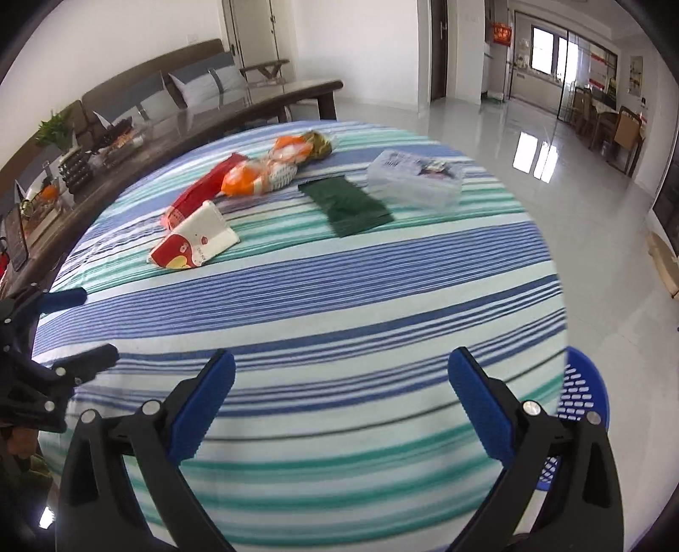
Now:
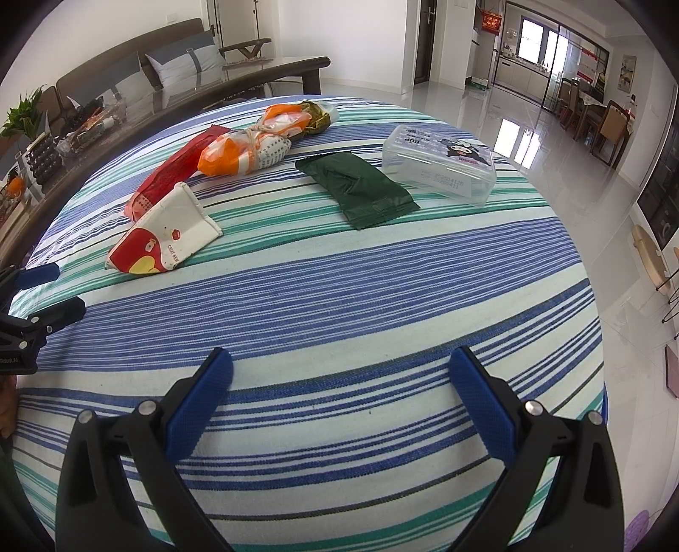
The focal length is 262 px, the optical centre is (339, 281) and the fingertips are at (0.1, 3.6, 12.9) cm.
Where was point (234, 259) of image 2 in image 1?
[247, 259]
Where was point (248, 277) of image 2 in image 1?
[257, 270]
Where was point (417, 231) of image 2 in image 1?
[389, 237]
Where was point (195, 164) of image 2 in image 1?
[218, 186]
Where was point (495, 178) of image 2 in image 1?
[461, 191]
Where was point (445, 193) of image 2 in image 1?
[419, 206]
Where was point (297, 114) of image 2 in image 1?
[301, 144]
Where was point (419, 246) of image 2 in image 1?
[389, 249]
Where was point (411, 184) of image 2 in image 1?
[391, 200]
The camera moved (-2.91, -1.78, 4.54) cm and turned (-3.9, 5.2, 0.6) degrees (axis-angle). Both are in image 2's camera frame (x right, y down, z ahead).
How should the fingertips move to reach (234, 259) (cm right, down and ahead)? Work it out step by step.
Same point in image 1: (247, 259)
Lens distortion: small
With the camera's turn undone = (247, 259) rotated by (3.9, -5.2, -0.6) degrees = (218, 241)
Disparity in y = 241 - 259 = -18 px
Pixels from centre = 241 - 281 = -40 px
Depth = (focal length · move down - pixels from centre · move ahead) / disparity = (262 · (-1.78) - (-40) · 4.54) / (-18) = (-466.36 - (-181.6)) / (-18) = -284.76 / (-18) = 15.8 cm
Right of the camera ≈ -6.7 cm
Down from the camera ≈ -1.4 cm
Offset = (right, down, depth) - fingertips = (-6.7, -1.4, 15.8) - (0.1, 3.6, 12.9) = (-6.8, -5.0, 2.9) cm
Between the fingers? no
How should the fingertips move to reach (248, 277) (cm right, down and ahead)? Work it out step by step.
Same point in image 1: (257, 270)
Lens distortion: small
With the camera's turn undone = (257, 270) rotated by (3.9, -5.2, -0.6) degrees = (229, 252)
Disparity in y = 252 - 277 = -25 px
Pixels from centre = 252 - 281 = -29 px
Depth = (focal length · move down - pixels from centre · move ahead) / disparity = (262 · (-1.78) - (-29) · 4.54) / (-25) = (-466.36 - (-131.66)) / (-25) = -334.7 / (-25) = 13.4 cm
Right of the camera ≈ -4.8 cm
Down from the camera ≈ -0.3 cm
Offset = (right, down, depth) - fingertips = (-4.8, -0.3, 13.4) - (0.1, 3.6, 12.9) = (-4.9, -3.9, 0.5) cm
Between the fingers? no
